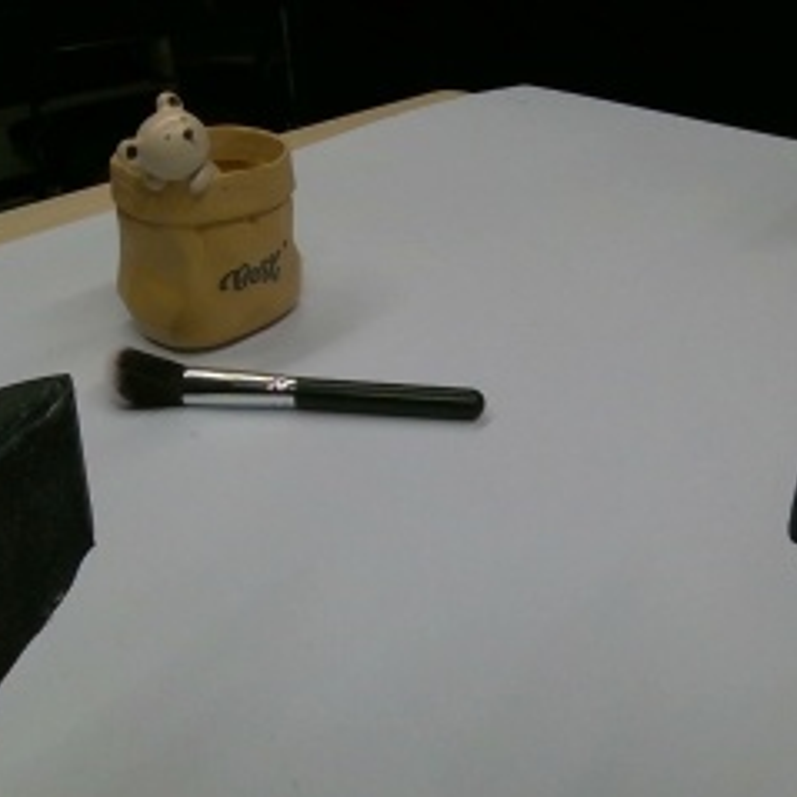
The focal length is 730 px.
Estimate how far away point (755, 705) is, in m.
0.190
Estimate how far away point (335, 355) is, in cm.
32.3
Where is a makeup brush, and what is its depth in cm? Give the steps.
Location: (158, 385)
Endpoints: (113, 374), (474, 417)
Size in the image = √((474 − 113)² + (417 − 374)²) = 364 px
Actual size ≈ 14.4 cm
Distance = focal length × actual size / size in the image = 730 × 14.4 / 364 = 28.9 cm
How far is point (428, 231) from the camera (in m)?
0.433
